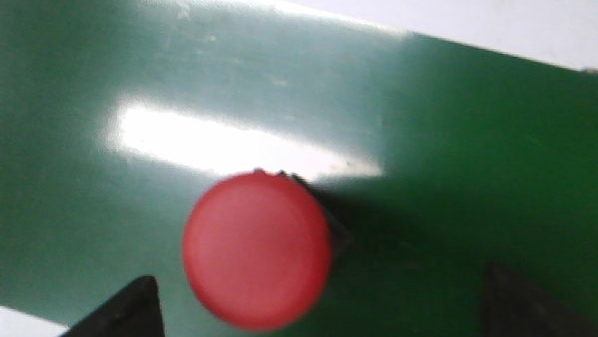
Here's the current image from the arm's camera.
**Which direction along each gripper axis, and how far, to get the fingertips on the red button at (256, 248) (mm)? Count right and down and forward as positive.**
-18, -10, +11

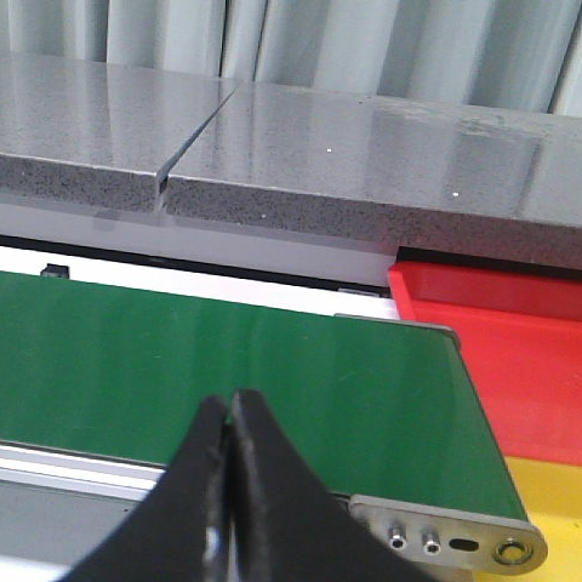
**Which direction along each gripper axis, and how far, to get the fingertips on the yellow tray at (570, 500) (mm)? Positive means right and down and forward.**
+188, +163, +174

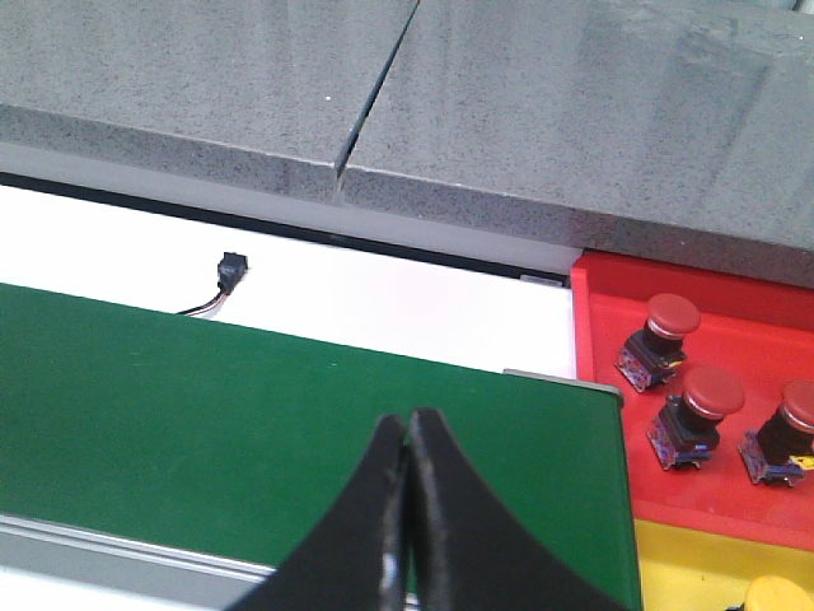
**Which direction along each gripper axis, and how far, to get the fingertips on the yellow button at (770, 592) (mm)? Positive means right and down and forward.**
+180, +181, +146

